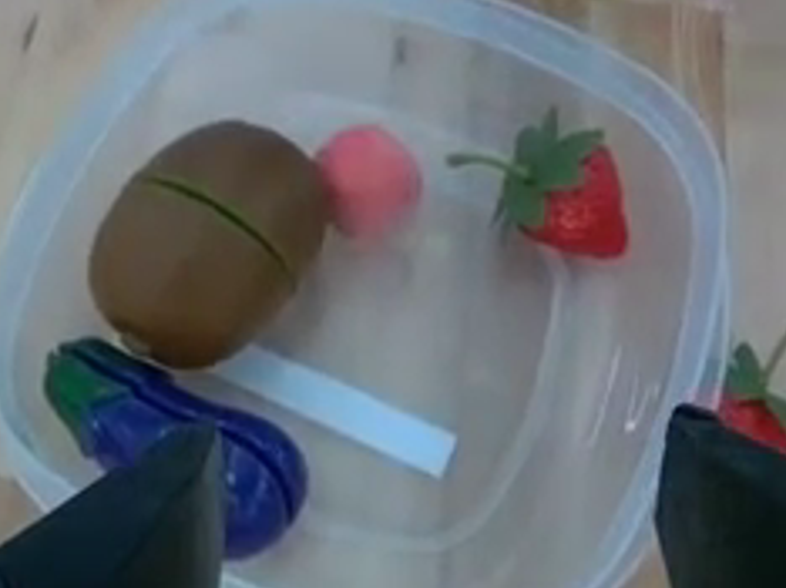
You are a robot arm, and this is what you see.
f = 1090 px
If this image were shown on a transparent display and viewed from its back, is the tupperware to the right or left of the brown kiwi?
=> left
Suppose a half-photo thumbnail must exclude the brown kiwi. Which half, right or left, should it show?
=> right
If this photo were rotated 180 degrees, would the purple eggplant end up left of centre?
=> no
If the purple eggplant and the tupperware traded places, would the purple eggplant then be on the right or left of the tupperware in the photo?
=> right
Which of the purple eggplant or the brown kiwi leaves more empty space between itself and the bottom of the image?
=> the brown kiwi
